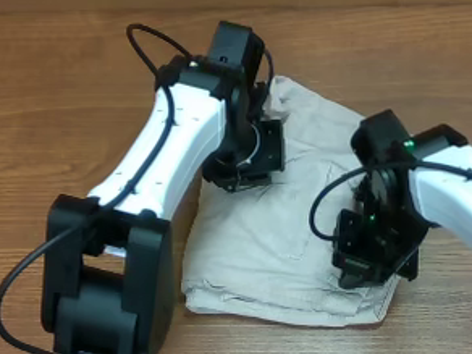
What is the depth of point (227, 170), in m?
0.880
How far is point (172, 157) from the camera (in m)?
0.620
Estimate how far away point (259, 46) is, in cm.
81.3
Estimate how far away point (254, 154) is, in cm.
85.7
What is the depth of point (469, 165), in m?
0.646
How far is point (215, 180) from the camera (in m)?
0.884
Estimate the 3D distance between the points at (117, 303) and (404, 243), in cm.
34.4
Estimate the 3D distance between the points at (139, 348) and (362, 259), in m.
0.322
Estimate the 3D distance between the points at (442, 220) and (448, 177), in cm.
4.2
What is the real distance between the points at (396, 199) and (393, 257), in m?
0.123
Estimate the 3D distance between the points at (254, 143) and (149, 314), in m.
0.334
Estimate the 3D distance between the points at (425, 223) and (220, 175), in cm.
25.8
